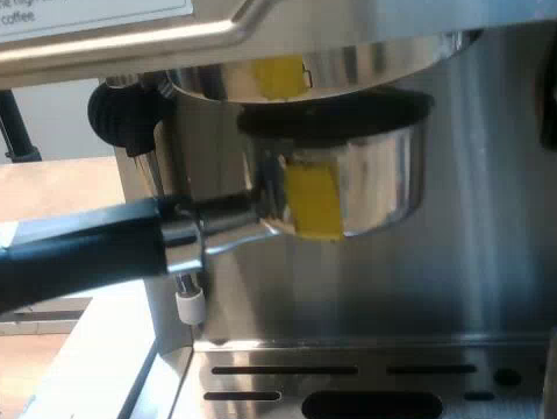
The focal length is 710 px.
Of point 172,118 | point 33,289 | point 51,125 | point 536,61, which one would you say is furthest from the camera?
point 51,125

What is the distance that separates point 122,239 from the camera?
21.1 cm

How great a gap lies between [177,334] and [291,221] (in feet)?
0.472

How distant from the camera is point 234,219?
0.223 meters

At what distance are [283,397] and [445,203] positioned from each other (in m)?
0.105

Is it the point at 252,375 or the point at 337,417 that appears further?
the point at 252,375

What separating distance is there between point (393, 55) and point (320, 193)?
50mm

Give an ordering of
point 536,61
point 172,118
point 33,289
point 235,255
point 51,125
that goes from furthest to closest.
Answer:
point 51,125
point 235,255
point 172,118
point 536,61
point 33,289

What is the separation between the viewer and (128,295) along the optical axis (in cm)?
39.8

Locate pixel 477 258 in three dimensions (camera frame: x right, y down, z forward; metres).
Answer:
(0.082, 0.020, 0.295)

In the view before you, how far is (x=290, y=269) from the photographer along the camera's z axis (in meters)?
0.309

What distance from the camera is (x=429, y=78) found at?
0.868 feet

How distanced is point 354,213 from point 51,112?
982mm

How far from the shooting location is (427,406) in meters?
0.284

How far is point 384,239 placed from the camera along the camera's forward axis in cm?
29.6

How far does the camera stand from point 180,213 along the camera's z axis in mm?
218

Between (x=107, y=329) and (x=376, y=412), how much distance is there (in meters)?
0.156

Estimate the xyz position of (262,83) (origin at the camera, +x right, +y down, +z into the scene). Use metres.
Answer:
(-0.004, -0.031, 0.175)

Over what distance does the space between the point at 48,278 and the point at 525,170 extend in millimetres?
179

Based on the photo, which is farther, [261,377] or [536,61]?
[261,377]

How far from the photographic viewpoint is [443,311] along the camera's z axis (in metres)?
0.309

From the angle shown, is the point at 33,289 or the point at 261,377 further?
the point at 261,377

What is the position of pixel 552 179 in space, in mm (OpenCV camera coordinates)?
(104, -11, 276)
